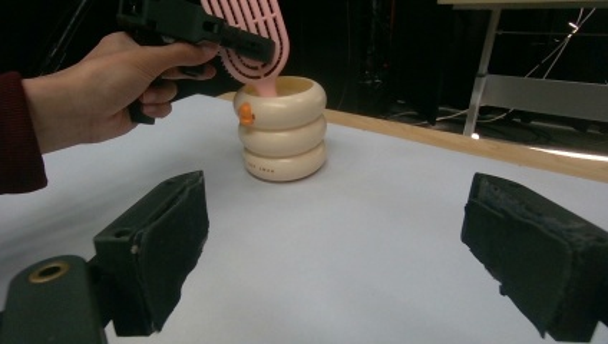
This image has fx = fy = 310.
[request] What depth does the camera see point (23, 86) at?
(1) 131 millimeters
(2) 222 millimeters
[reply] (2)
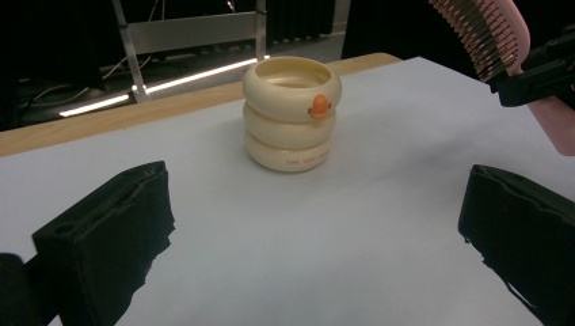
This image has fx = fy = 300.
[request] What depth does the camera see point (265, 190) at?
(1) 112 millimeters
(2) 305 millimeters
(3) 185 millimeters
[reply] (2)
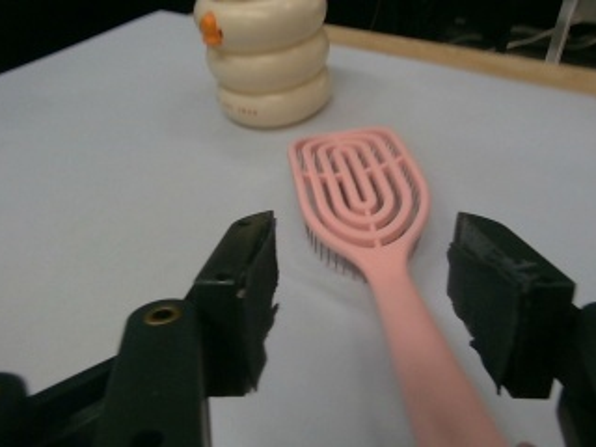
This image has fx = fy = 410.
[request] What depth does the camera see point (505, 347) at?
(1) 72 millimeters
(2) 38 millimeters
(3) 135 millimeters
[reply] (1)
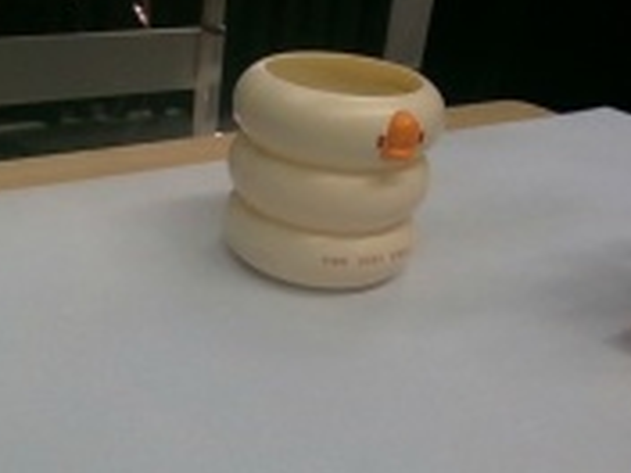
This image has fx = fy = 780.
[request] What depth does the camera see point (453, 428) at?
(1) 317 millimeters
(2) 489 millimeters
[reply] (1)
